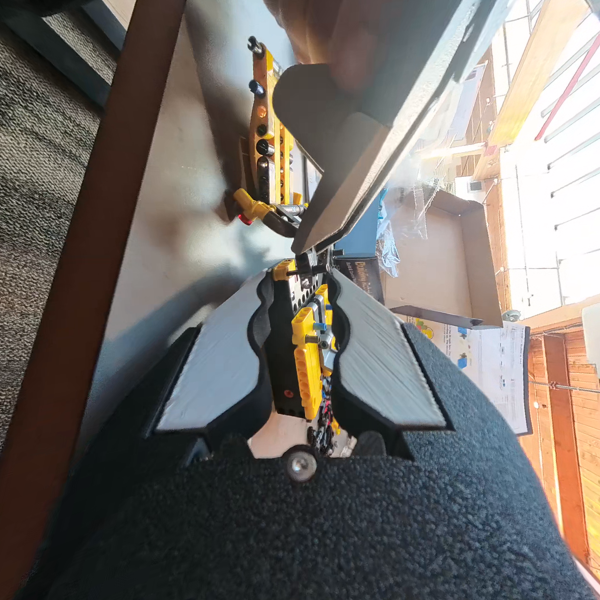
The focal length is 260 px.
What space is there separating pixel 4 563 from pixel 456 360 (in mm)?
697

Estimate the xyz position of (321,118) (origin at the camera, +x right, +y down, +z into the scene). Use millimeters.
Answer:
(9, -76, 109)

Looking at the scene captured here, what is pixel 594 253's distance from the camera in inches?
160.59

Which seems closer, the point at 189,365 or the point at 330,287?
the point at 189,365

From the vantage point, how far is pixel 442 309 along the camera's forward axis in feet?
1.877

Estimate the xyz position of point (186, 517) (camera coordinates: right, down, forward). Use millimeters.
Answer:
(-19, 37, 45)

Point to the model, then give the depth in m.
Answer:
(305, 358), 0.144 m

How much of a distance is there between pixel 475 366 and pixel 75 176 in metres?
1.087

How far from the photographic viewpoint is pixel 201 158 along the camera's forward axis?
0.383 feet

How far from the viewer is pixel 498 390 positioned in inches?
25.27

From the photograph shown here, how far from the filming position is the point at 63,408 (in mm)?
76

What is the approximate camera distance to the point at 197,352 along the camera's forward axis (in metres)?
0.083

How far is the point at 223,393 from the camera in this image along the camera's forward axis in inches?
2.78

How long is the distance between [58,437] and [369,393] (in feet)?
0.286

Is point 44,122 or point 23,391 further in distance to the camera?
point 44,122

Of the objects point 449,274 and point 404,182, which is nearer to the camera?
point 404,182

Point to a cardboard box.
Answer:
(430, 256)

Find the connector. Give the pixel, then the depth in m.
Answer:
(306, 261), 0.135 m

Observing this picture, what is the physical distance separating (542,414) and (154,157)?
6715 mm

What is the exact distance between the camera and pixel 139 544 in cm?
4.2
